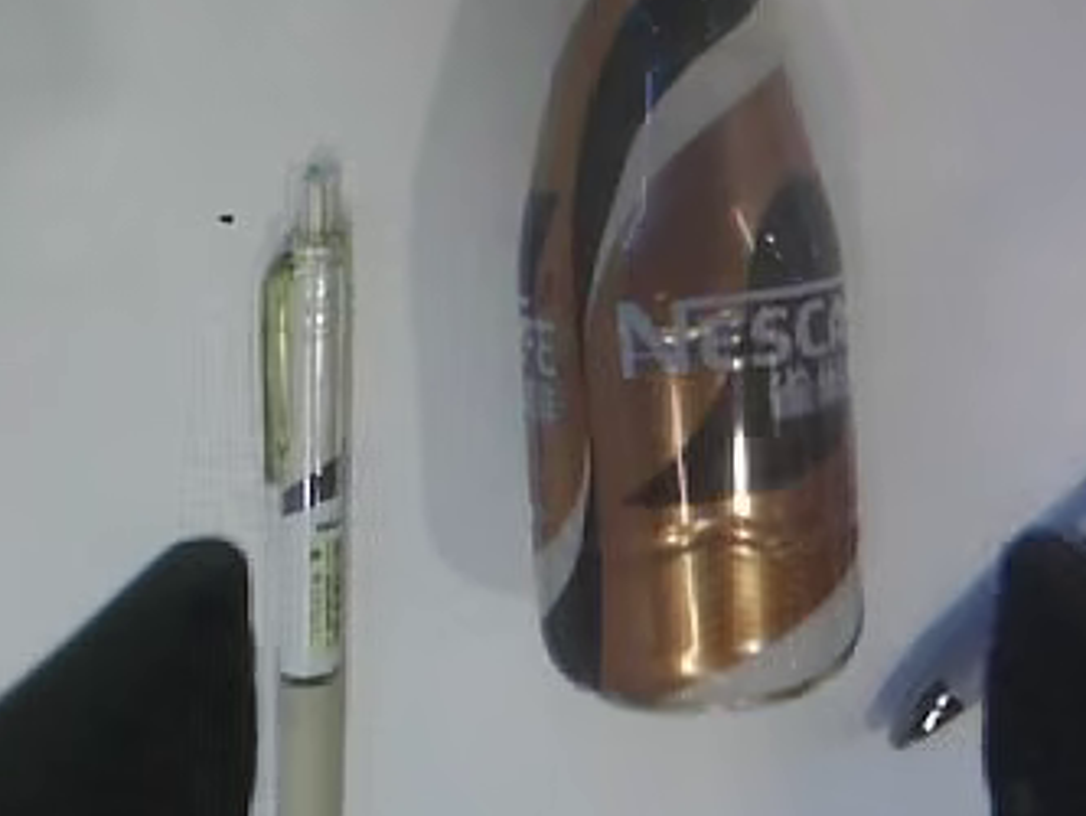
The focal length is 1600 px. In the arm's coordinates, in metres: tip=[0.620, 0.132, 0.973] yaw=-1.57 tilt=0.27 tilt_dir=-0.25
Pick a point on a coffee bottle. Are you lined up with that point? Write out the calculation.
Coffee bottle: at (686, 380)
Spot straight below the gripper: (552, 330)
Error right in the image ≈ 0.021 m
Error up in the image ≈ -0.006 m
Image right, in the arm's axes = (cos(yaw), sin(yaw)) = (cos(-1.57), sin(-1.57)) = (0.001, -1.000)
Image up, in the arm's axes = (-sin(yaw), cos(yaw)) = (1.000, 0.001)
Move = error right · image right + error up · image up = 0.021 · (0.001, -1.000) + (-0.006) · (1.000, 0.001) = (-0.006, -0.021) m
New position = tip + move = (0.620, 0.132) + (-0.006, -0.021) = (0.614, 0.111) m
Distance to move = √((-0.006)² + (-0.021)²) = 0.022 m
Lined up (within 0.02 m)? 0.022 ≥ 0.02, so no
